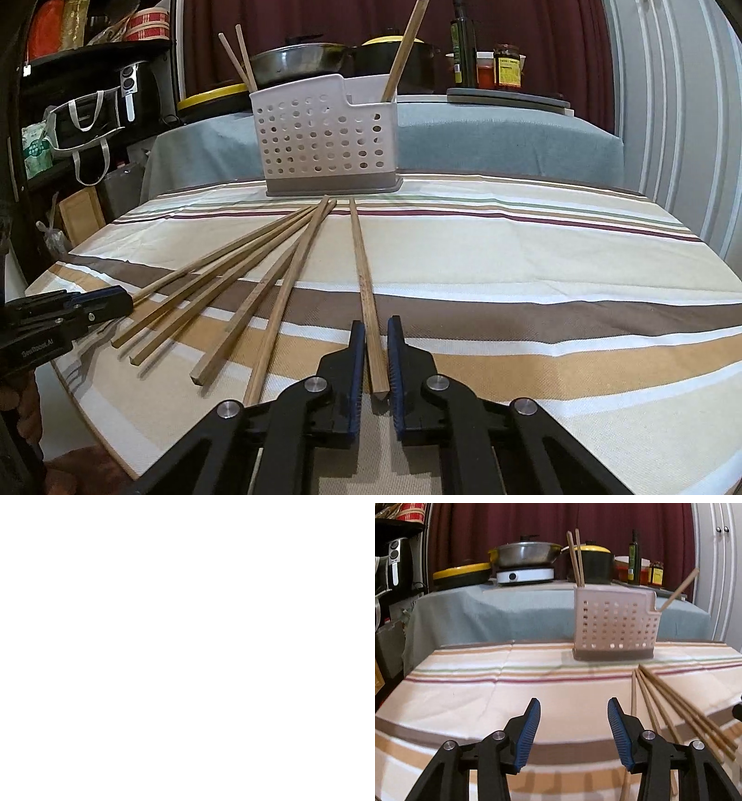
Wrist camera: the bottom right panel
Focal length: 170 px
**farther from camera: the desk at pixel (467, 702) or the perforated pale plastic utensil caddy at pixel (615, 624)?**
The perforated pale plastic utensil caddy

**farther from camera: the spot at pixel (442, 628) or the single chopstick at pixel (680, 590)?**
The spot at pixel (442, 628)

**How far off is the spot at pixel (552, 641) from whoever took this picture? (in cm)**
45.6 centimetres

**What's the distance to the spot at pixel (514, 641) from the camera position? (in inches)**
17.9 inches

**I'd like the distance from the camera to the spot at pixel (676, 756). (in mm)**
56 millimetres

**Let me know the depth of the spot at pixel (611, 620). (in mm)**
314 millimetres

